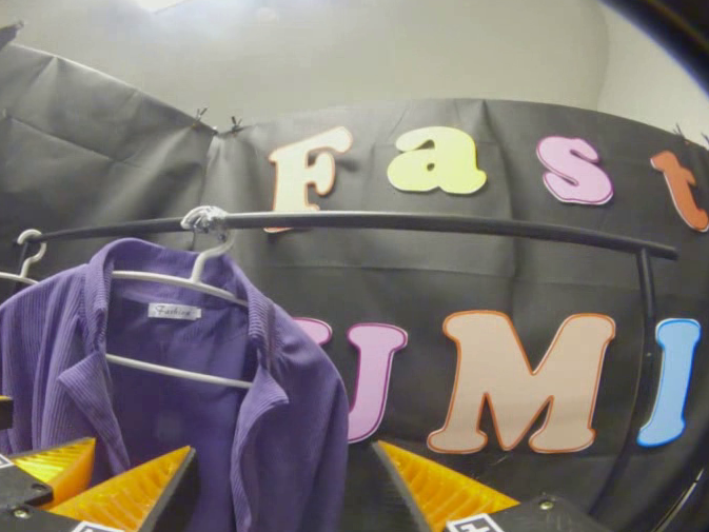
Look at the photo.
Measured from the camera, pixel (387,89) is 107.4 cm away.
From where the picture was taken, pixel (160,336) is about 27.3 cm away.
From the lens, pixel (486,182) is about 76.2 cm away.
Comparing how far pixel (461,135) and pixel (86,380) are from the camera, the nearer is pixel (86,380).
